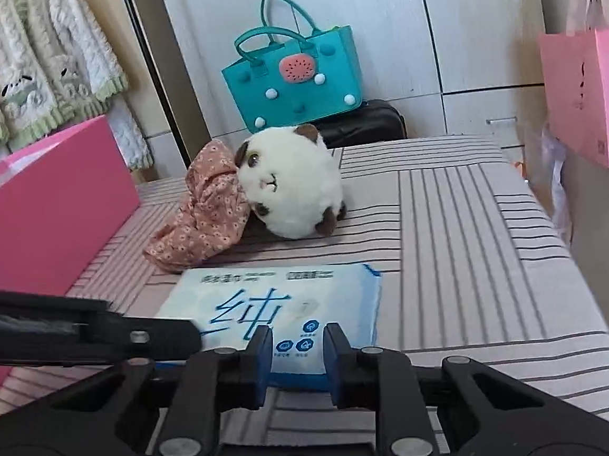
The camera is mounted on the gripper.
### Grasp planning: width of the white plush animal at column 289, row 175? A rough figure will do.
6 cm

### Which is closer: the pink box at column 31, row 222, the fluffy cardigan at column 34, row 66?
The pink box

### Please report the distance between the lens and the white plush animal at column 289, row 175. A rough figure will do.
24 cm

